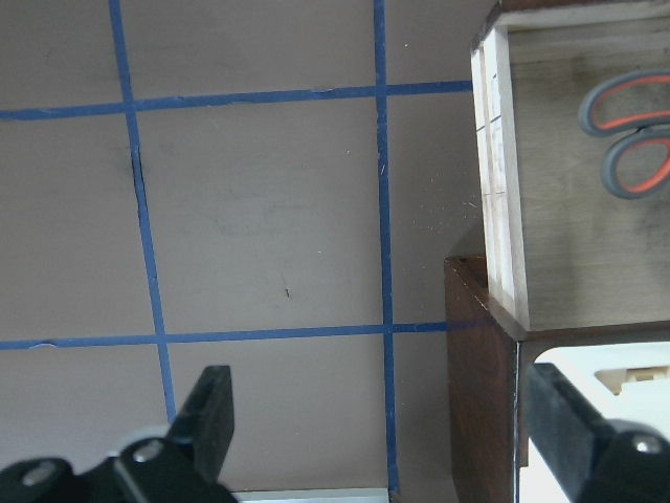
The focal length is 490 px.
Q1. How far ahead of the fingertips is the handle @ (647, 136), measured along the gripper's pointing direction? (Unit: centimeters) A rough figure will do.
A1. Something like 22 centimeters.

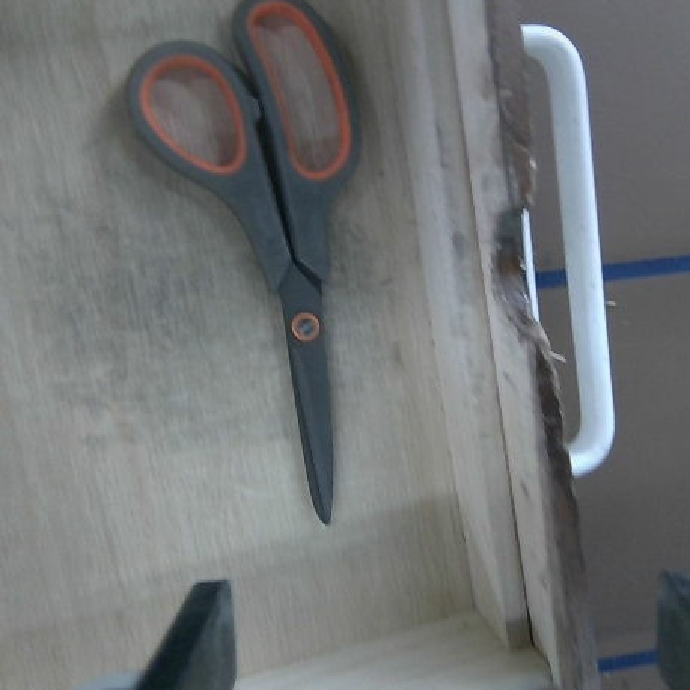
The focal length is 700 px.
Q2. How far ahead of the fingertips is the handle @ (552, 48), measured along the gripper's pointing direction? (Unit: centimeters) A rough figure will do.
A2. Something like 10 centimeters.

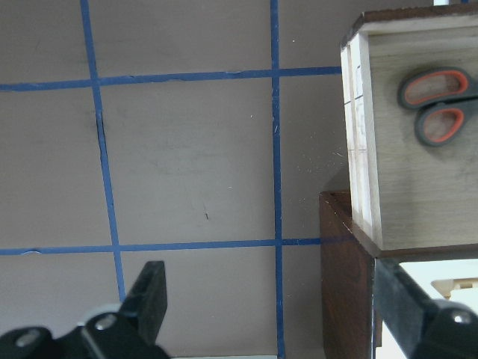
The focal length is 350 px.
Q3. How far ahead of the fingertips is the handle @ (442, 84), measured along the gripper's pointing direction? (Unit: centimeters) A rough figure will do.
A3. Something like 22 centimeters.

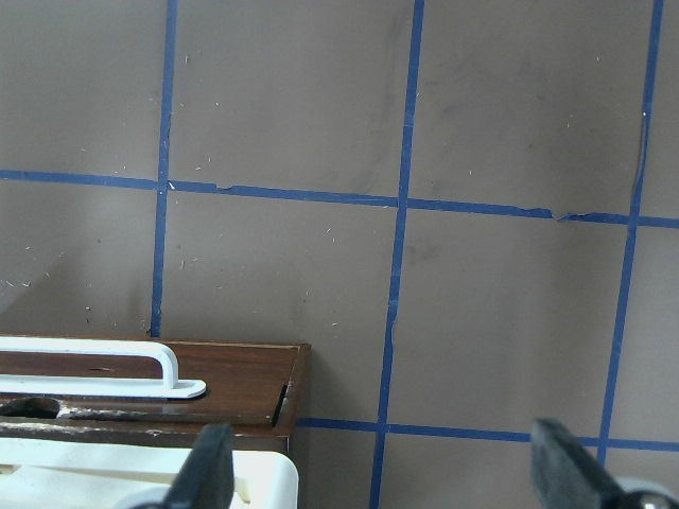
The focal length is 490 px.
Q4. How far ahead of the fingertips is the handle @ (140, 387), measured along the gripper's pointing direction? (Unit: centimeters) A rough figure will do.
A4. Something like 20 centimeters.

